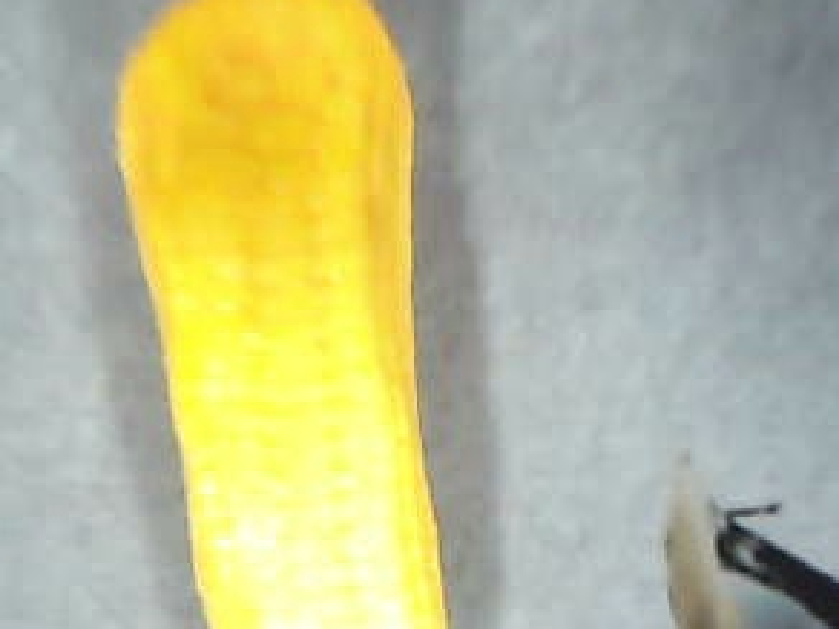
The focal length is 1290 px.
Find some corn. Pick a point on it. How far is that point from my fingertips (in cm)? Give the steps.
Where the fingertips would meet: at (297, 532), depth ≈ 13.4 cm
Corn: at (283, 492), depth ≈ 17.4 cm
Ahead = object depth - fingertip depth = 17.4 - 13.4 = 4.0 cm
Right of the fingertips ≈ -0.2 cm
Down from the fingertips ≈ 0.2 cm
Total distance = √(ahead² + right² + down²) = √(4.0² + (-0.2)² + 0.2²) = 4.0 cm
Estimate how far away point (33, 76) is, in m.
0.213
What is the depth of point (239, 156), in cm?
17.1
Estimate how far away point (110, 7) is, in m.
0.210
